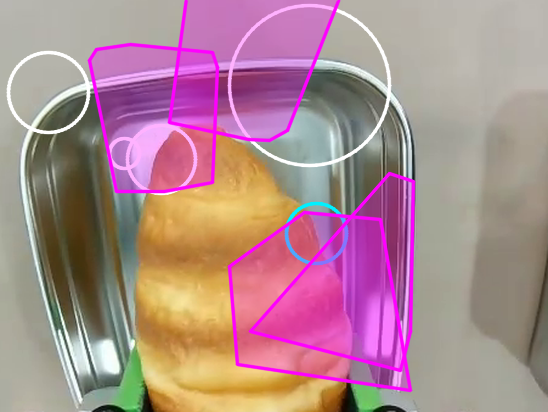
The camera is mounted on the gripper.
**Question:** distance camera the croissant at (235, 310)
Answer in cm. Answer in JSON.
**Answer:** {"result_cm": 9.9}

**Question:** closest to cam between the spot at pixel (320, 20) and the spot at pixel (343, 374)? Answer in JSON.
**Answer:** {"result": "spot at pixel (343, 374)"}

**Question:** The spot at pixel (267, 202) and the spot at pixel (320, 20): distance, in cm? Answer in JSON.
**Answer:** {"result_cm": 11.0}

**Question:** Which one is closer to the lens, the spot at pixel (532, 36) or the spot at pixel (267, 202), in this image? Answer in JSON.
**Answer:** {"result": "spot at pixel (267, 202)"}

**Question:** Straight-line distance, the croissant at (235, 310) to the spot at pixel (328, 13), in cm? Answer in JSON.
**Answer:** {"result_cm": 13.7}

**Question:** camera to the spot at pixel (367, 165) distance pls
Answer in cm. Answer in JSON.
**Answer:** {"result_cm": 17.4}

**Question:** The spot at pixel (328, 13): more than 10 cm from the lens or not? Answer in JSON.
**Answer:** {"result": true}

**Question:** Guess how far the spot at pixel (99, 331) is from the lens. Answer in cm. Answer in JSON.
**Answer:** {"result_cm": 17.3}

